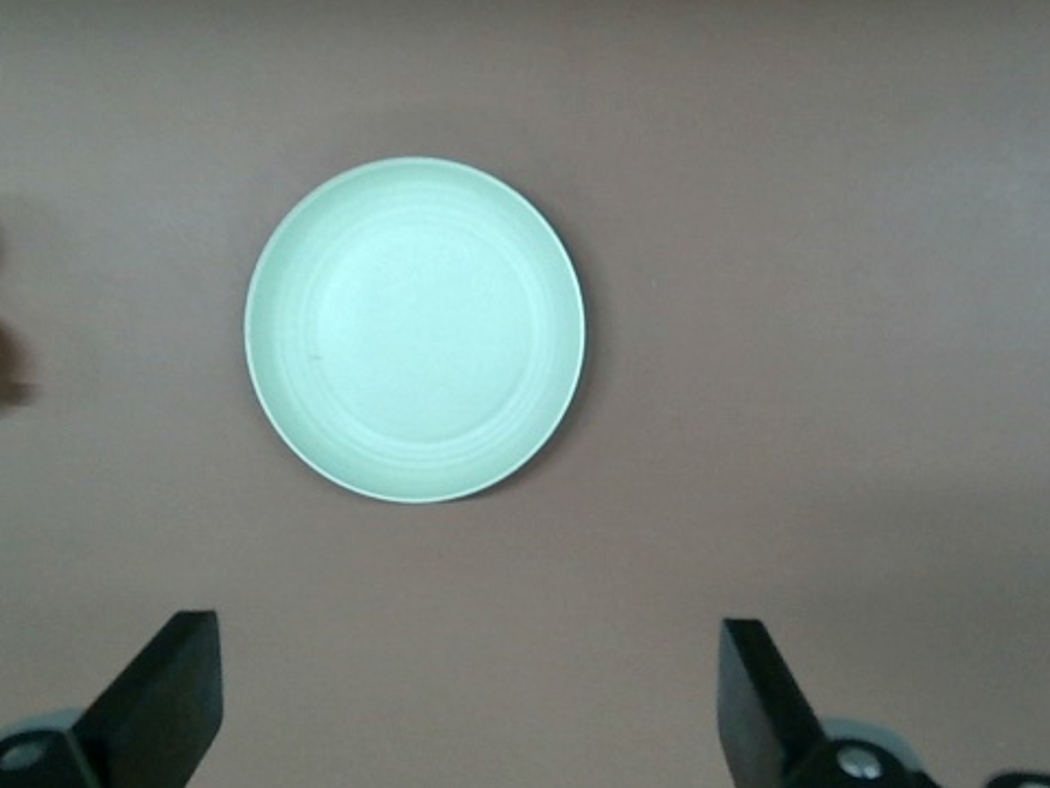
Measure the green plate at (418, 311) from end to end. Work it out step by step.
Physical size: about 22.9 cm
Endpoints: (294, 209), (535, 450)
Size in pixels = sqrt((535 - 294)^2 + (450 - 209)^2) = 341 px
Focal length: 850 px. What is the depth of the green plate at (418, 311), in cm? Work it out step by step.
Depth = focal length * physical size / size in pixels = 850 * 22.9 / 341 = 57.1 cm
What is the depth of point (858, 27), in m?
0.56
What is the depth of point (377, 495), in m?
0.57
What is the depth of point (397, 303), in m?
0.58
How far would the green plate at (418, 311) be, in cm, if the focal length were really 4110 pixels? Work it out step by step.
Depth = focal length * physical size / size in pixels = 4110 * 22.9 / 341 = 276.0 cm
